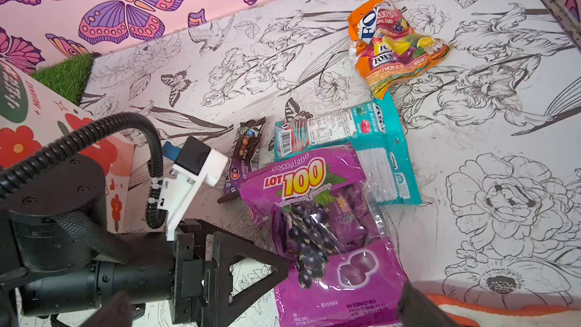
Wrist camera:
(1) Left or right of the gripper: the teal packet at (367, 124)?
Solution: Right
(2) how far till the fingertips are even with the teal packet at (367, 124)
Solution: 10.0in
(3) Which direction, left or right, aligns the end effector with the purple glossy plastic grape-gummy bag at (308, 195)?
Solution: Right
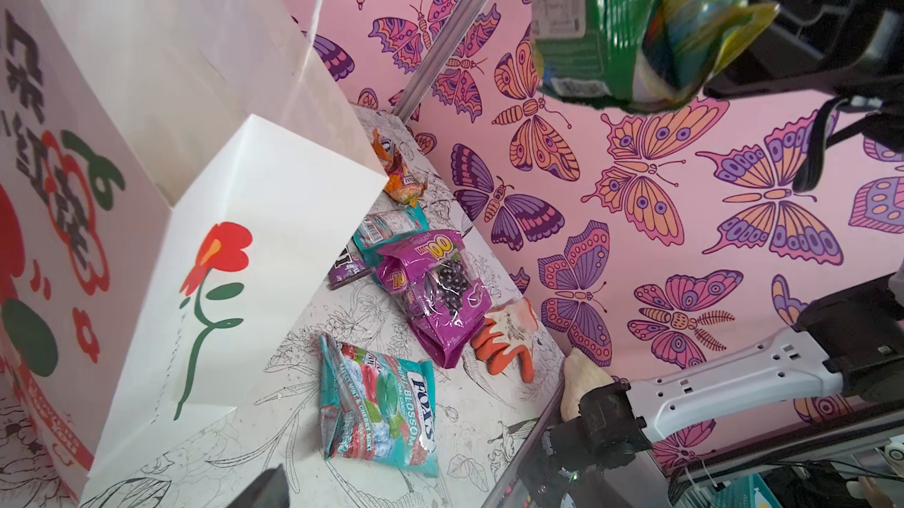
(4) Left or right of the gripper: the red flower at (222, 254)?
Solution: Left
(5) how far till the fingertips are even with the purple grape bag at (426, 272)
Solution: 14.7in
